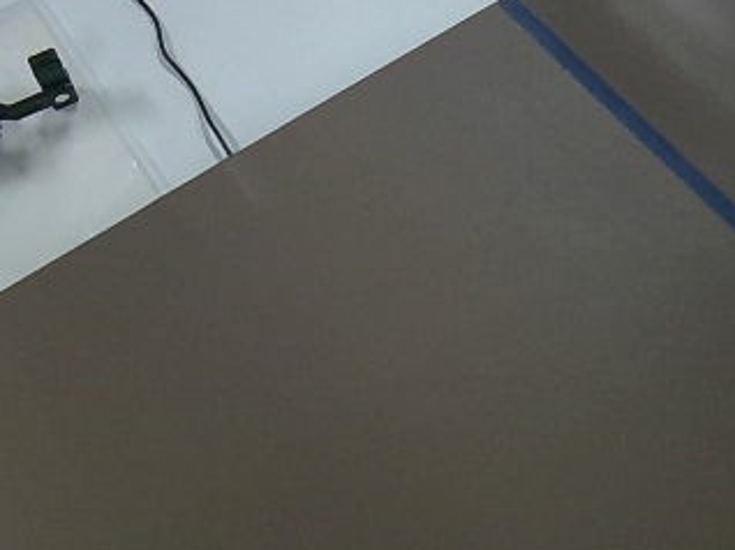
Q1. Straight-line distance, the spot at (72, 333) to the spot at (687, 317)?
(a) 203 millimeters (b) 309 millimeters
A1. (b)

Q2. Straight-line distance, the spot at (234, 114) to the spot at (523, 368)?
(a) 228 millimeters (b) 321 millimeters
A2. (b)

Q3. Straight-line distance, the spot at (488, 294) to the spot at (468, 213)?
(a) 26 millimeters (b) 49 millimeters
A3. (b)

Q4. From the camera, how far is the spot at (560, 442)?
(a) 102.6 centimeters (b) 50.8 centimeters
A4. (b)

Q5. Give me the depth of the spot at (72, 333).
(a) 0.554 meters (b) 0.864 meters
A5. (a)

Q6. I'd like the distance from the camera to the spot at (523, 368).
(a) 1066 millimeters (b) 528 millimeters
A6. (b)

